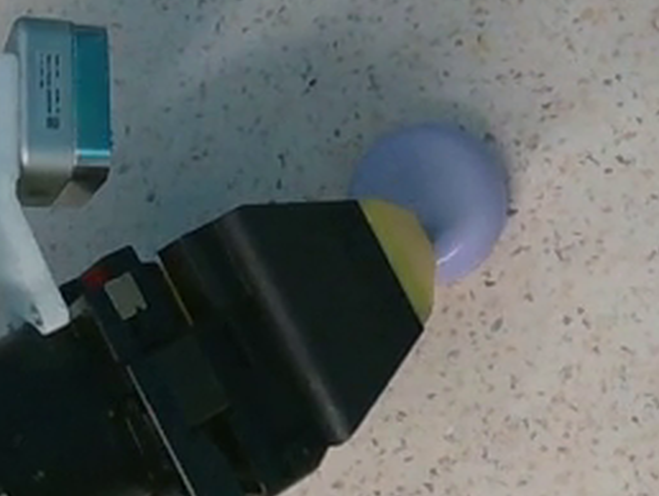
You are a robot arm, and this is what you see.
Which is closest to the camera between the surface at 404,126 and the surface at 243,428?
A: the surface at 243,428 B: the surface at 404,126
A
What depth would a depth sensor at the camera report for the surface at 397,95?
A: 66.7 centimetres B: 136.4 centimetres C: 32.7 centimetres D: 16.0 centimetres
C
Depth reading at the surface at 62,249?
A: 25.1 centimetres B: 38.1 centimetres
B
